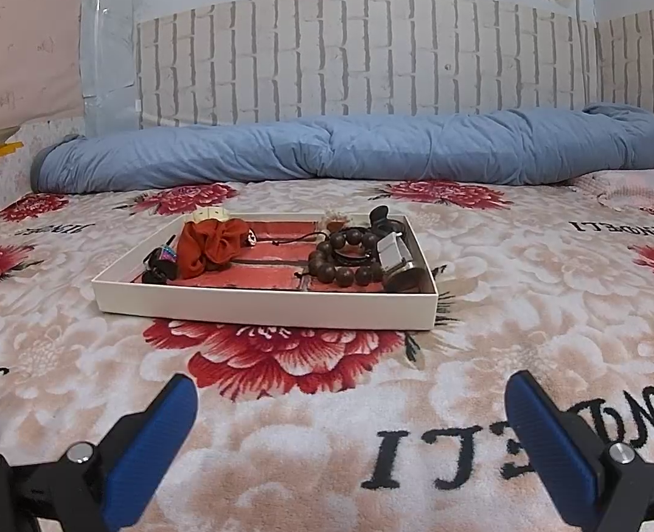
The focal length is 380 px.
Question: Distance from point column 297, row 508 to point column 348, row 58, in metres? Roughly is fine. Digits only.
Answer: 1.32

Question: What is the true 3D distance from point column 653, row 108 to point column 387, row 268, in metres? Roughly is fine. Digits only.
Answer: 1.19

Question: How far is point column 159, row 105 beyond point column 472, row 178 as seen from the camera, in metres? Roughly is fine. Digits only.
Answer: 0.41

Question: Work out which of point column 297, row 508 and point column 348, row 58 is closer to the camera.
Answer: point column 297, row 508

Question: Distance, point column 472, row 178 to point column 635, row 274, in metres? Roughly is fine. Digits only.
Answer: 0.54

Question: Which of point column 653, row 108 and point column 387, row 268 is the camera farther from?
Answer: point column 653, row 108

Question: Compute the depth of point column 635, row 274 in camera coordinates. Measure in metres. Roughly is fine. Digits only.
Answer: 0.36

